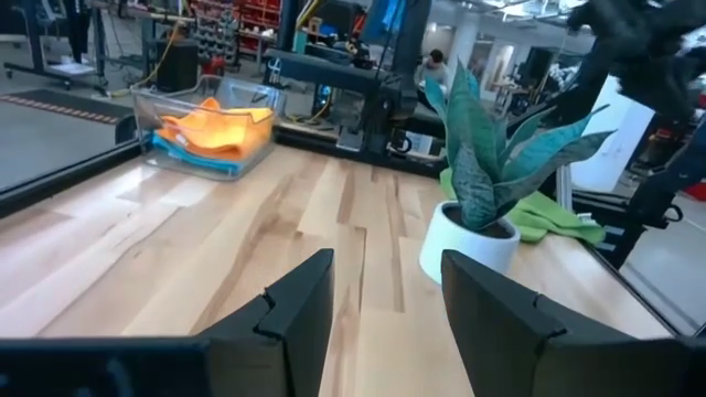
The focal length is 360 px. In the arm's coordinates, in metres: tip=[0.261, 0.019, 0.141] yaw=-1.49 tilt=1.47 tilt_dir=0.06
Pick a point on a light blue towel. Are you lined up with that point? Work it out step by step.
Light blue towel: pixel (232, 167)
Where the gripper would land if lowered straight down: below the picture
Error right in the picture ~ -0.137 m
Error up in the picture ~ 0.304 m
Picture right, in the arm's axes = (cos(yaw), sin(yaw)) = (cos(-1.49), sin(-1.49)) = (0.081, -0.997)
Picture up, in the arm's axes = (-sin(yaw), cos(yaw)) = (0.997, 0.081)
Move = error right * picture right + error up * picture up = -0.137 * (0.081, -0.997) + 0.304 * (0.997, 0.081) = (0.292, 0.161) m
Goal = tip + move = (0.261, 0.019) + (0.292, 0.161) = (0.553, 0.180) m
Length of the move = sqrt(0.292**2 + 0.161**2) = 0.333 m
Lined up (within 0.02 m)? 0.333 >= 0.02, so no
